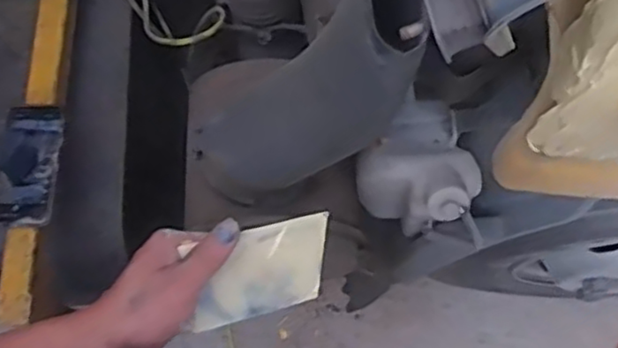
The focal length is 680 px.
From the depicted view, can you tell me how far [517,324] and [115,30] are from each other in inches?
39.94

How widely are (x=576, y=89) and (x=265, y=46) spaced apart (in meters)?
0.72

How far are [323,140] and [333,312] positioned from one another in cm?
80.8

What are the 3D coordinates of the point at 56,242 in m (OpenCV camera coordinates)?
(-0.335, 0.091, 0.913)

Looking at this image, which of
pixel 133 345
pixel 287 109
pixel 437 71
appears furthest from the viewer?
pixel 287 109

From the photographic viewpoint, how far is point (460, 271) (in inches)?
44.74

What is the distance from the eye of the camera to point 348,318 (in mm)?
1508

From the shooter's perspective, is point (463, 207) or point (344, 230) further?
point (344, 230)

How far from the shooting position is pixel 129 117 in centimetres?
101.7

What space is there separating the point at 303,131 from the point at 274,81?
84mm

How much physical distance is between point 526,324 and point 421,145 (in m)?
0.81

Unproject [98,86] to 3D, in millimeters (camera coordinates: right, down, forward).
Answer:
(-308, -128, 1010)

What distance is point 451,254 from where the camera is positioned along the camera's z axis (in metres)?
0.88

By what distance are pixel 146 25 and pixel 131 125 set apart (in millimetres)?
152

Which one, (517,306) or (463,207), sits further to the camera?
(517,306)

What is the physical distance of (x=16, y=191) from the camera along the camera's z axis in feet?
2.80

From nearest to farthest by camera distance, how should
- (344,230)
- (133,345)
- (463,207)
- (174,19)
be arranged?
(133,345), (463,207), (344,230), (174,19)

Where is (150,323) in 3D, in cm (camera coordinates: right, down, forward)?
(-11.7, 11.0, 50.6)

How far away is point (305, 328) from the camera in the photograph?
150.4cm

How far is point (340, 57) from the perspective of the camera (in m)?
0.73

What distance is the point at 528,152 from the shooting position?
54.4cm

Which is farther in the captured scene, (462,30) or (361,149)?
(361,149)

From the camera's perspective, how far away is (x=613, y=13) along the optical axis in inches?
13.38
